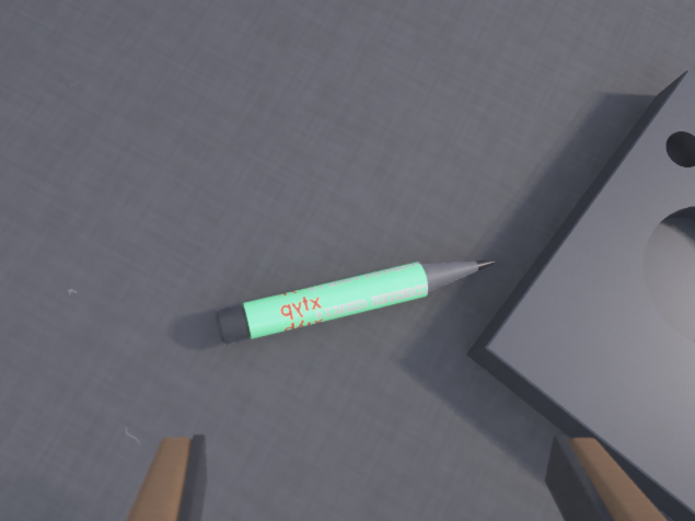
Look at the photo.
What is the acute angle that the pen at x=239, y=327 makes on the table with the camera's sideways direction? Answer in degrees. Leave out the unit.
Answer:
15
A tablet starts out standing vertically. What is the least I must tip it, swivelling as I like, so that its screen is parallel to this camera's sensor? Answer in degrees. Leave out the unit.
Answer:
73
